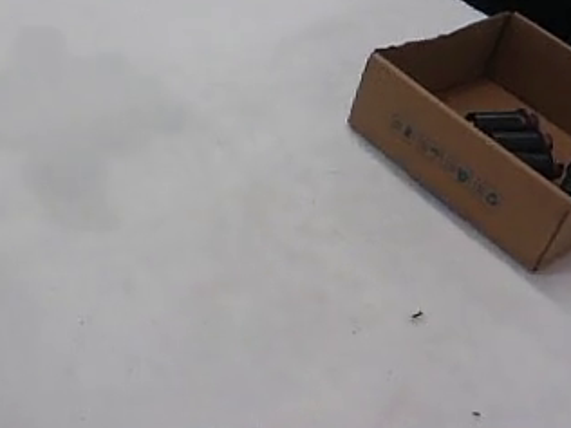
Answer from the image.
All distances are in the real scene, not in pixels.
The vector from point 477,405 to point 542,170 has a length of 7 inches.
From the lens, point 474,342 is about 17 inches away.
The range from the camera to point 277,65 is 23 inches.
